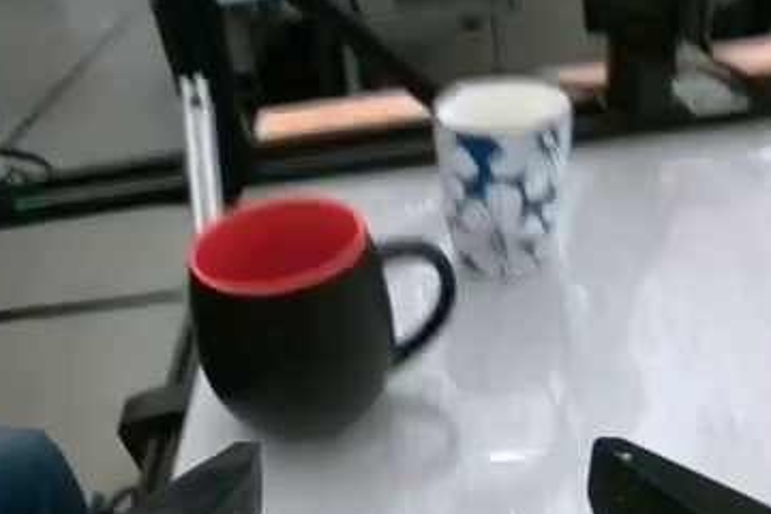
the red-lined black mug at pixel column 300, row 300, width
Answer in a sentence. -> Measured across, the red-lined black mug at pixel column 300, row 300 comes to 11.4cm.
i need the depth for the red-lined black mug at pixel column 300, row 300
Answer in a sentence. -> From the lens, the red-lined black mug at pixel column 300, row 300 is about 30.0cm away.
